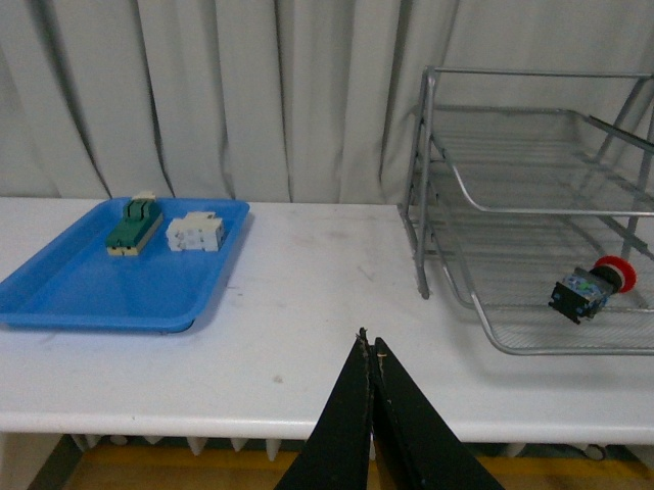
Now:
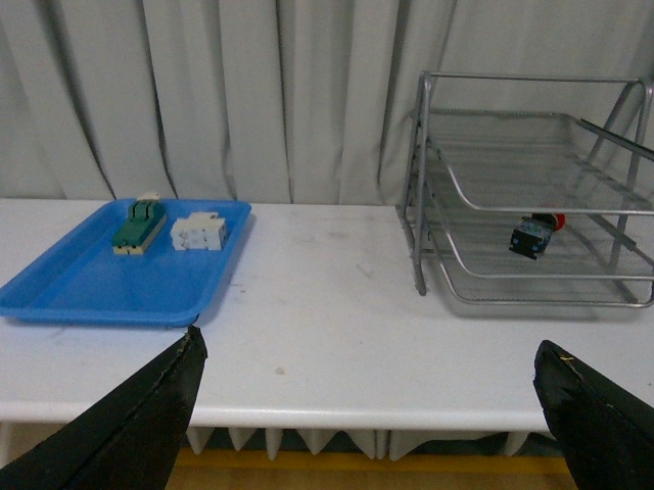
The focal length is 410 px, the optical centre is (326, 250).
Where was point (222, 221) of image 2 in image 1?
[219, 221]
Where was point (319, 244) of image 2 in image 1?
[319, 245]
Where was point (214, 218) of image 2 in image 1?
[210, 218]
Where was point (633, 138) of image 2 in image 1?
[644, 136]
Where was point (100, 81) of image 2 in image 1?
[93, 77]
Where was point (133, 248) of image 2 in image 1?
[127, 249]
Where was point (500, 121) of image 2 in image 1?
[505, 119]
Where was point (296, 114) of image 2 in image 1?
[296, 111]
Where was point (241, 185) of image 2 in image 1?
[239, 184]
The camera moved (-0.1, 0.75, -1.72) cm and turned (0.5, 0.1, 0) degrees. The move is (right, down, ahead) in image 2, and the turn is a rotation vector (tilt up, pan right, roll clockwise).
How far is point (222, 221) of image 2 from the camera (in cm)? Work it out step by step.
In image 1: (219, 221)
Lens distortion: small
Corrected for the turn = (219, 221) rotated by (-0.5, -0.1, 0) degrees = (218, 225)
Disparity in x = 218 - 222 = -4 px, too small to triangulate
Estimated depth: about 63.2 cm
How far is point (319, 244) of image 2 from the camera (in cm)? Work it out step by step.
In image 1: (319, 245)
Lens distortion: small
Corrected for the turn = (319, 245) rotated by (-0.5, -0.1, 0) degrees = (318, 249)
Disparity in y = 249 - 244 = 5 px, too small to triangulate
Estimated depth: about 65.6 cm
